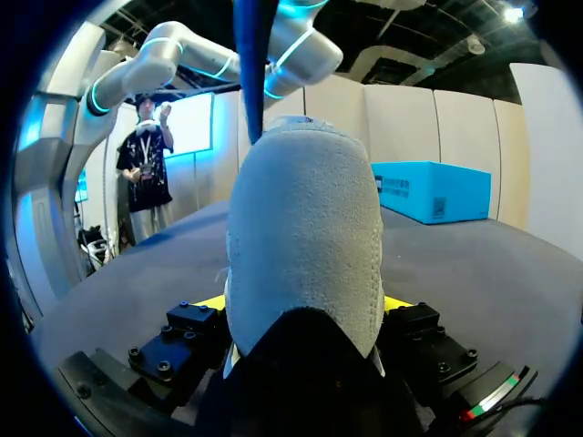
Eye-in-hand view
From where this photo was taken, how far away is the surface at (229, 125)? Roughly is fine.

around 172 centimetres

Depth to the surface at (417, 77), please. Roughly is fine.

around 319 centimetres

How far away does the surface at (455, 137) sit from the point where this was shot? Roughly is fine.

around 138 centimetres

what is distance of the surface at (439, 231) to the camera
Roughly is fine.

around 32 centimetres

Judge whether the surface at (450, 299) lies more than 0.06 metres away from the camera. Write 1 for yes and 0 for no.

1

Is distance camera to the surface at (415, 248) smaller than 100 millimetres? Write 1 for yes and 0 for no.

0

